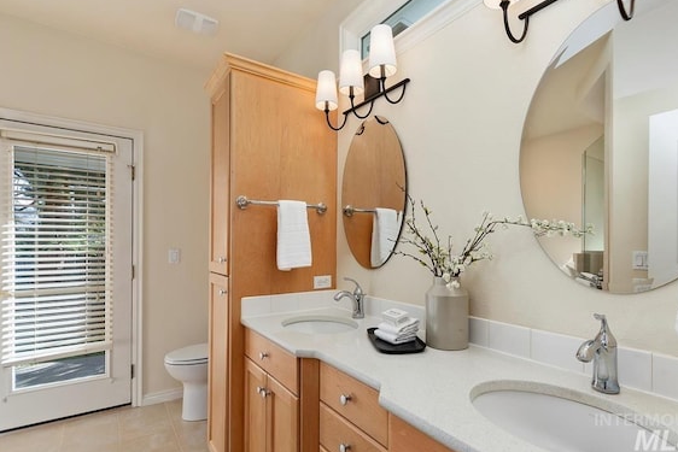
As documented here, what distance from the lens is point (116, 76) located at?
275 cm

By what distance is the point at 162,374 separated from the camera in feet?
9.36

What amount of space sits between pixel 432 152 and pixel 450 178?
16cm

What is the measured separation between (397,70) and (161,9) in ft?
5.26

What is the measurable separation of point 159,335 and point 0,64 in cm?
203

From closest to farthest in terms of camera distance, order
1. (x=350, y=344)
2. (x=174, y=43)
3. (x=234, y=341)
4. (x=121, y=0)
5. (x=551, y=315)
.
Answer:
(x=551, y=315)
(x=350, y=344)
(x=234, y=341)
(x=121, y=0)
(x=174, y=43)

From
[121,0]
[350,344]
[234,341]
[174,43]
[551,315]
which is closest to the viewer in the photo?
[551,315]

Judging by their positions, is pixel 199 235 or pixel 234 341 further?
pixel 199 235

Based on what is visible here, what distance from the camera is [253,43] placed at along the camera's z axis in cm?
270

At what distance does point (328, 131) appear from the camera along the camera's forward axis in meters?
2.11

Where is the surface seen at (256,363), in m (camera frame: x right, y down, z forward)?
(-0.36, 0.60, 1.63)

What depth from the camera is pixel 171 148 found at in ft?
9.65

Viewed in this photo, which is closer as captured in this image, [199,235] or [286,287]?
[286,287]

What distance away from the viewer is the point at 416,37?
1.58m

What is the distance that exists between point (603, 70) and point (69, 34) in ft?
10.3

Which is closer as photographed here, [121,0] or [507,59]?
[507,59]

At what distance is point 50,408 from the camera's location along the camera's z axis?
2513 millimetres

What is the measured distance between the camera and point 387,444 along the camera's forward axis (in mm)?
924

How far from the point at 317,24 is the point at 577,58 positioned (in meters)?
1.77

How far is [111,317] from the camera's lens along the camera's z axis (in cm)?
269

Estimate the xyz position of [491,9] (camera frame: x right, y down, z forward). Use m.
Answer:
(0.53, -0.75, 1.26)

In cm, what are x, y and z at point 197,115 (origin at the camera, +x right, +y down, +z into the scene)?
(-113, -89, 304)

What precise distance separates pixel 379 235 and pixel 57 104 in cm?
237
